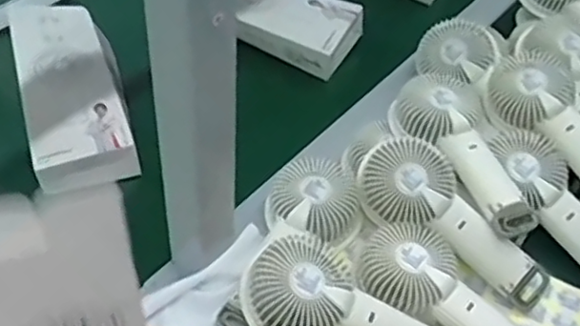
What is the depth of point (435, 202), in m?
0.56
